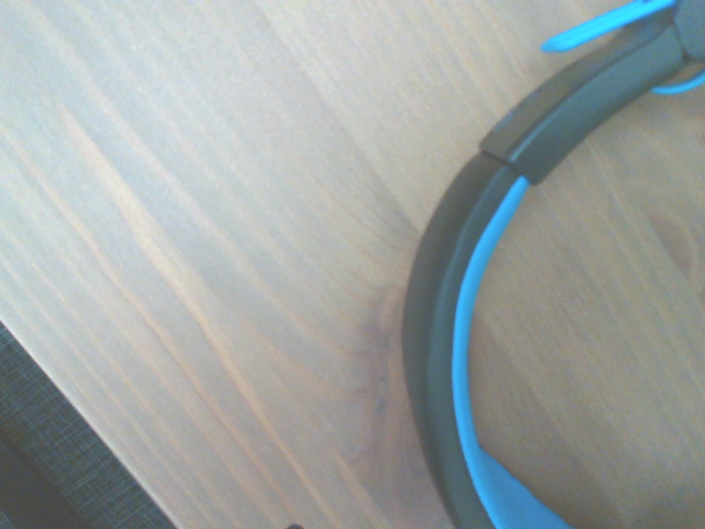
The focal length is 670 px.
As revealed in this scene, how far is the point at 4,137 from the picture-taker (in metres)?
0.144

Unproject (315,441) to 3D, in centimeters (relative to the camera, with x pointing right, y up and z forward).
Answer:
(-0.9, -4.3, 15.9)

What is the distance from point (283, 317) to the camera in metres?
0.154

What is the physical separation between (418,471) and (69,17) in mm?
129

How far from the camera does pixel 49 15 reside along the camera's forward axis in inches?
5.57

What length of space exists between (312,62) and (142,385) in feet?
0.270

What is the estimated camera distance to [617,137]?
0.155 m

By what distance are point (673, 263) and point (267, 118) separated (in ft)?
0.331

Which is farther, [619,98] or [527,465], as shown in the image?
[527,465]

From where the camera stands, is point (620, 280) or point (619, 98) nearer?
point (619, 98)

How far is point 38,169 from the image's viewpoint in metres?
0.145

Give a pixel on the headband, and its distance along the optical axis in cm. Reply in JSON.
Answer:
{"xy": [438, 331], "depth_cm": 12.7}

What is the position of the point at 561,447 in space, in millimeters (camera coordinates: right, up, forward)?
(51, -46, 164)

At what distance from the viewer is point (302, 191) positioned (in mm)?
151

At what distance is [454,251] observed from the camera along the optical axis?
12.6 centimetres

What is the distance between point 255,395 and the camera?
156mm

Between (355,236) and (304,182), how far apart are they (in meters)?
0.017

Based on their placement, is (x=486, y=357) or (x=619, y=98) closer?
(x=619, y=98)
